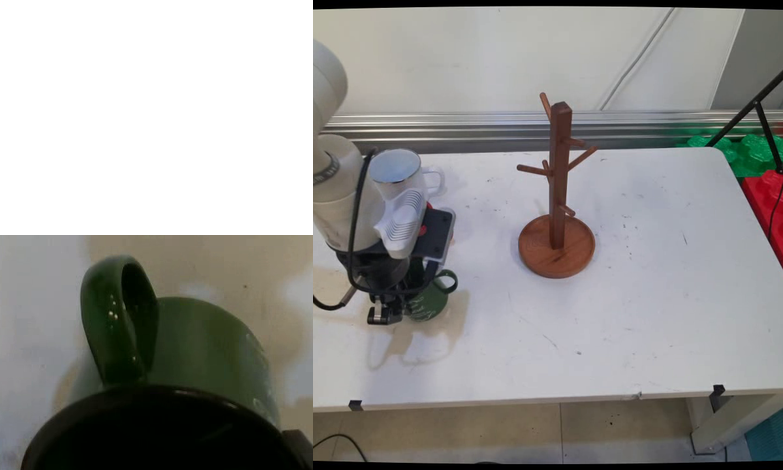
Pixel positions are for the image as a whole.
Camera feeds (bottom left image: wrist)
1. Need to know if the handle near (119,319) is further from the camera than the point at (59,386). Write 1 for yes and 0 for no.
0
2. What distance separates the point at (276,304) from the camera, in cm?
About 24.2 cm
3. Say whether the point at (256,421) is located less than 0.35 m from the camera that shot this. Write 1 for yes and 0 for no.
1
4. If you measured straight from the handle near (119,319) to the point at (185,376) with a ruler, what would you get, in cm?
About 2.3 cm
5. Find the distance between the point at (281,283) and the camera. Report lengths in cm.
About 24.0 cm
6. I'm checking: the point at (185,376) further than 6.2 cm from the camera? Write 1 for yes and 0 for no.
1
